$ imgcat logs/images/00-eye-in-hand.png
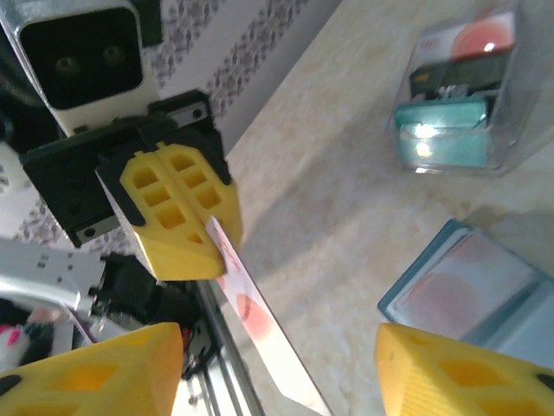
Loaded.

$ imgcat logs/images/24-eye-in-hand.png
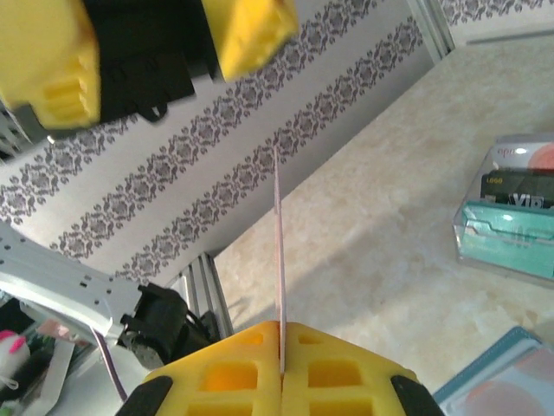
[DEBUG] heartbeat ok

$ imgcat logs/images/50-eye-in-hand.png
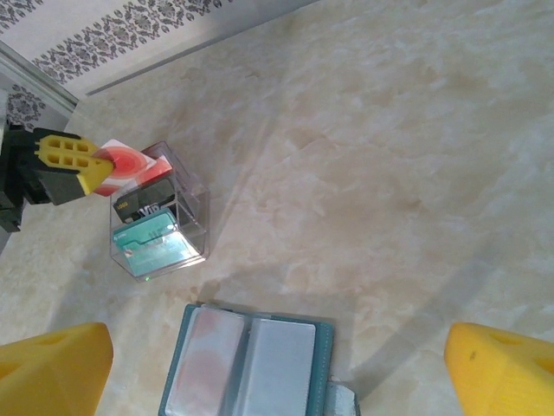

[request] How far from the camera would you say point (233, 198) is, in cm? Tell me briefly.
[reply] About 39.3 centimeters from the camera.
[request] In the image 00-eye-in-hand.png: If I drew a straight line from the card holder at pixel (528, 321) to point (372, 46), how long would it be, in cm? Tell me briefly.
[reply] About 44.7 centimeters apart.
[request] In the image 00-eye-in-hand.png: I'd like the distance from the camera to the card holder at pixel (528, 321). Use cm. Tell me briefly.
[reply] Estimated at 22.1 centimeters.
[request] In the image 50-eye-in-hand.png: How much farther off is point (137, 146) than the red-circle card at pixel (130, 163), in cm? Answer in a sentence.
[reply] It's 19.9 centimeters deeper.
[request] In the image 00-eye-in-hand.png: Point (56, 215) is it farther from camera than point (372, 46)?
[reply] no
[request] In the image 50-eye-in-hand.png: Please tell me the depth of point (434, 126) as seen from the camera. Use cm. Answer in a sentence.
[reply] I'd say 30.9 centimeters.
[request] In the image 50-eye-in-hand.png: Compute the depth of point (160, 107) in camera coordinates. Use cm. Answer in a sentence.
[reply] It's roughly 57.5 centimeters from the lens.
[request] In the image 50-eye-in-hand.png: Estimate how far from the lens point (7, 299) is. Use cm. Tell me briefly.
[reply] Approximately 54.1 centimeters.
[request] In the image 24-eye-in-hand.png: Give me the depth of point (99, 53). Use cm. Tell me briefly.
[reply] Around 14.7 centimeters.
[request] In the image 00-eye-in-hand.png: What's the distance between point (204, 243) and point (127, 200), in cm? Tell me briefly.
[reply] Just about 3.8 centimeters.
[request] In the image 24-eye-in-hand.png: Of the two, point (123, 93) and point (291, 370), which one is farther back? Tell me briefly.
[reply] Point (123, 93).
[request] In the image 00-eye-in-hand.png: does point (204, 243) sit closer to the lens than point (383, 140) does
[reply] yes
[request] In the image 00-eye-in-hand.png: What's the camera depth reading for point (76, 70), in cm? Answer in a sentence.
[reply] It's roughly 13.5 centimeters from the lens.
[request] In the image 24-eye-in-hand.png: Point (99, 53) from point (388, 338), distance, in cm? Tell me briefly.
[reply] About 35.2 centimeters, straight-line.
